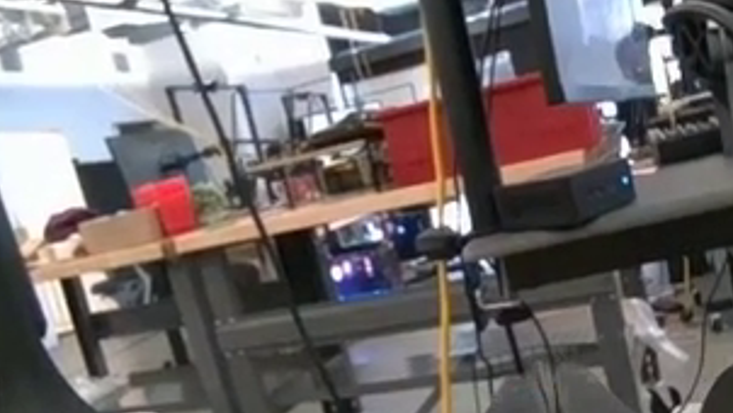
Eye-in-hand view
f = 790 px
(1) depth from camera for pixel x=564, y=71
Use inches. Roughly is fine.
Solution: 30
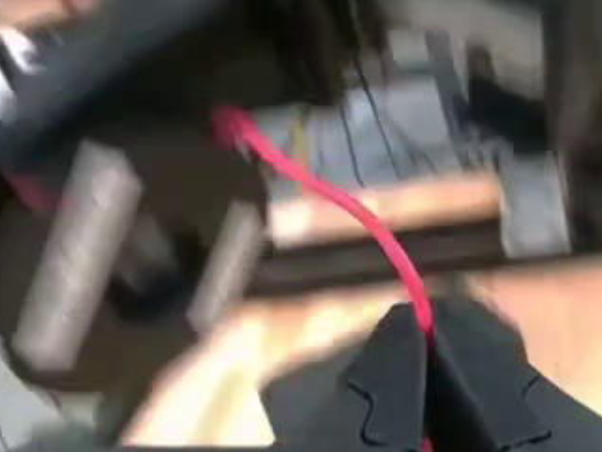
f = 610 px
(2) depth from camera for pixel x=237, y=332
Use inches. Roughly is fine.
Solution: 21
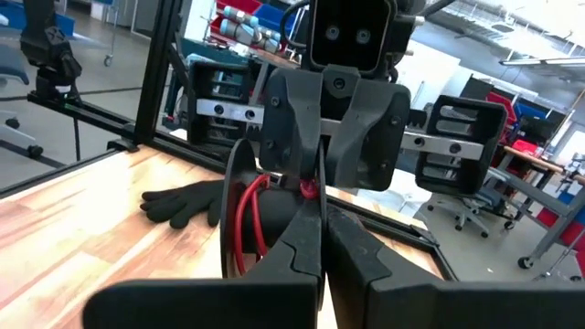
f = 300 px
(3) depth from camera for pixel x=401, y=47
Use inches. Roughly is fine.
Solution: 7
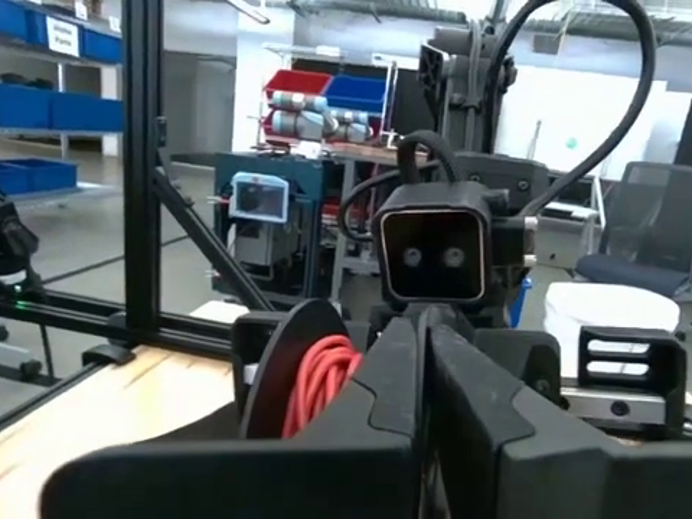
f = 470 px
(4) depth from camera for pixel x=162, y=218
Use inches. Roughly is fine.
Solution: 24
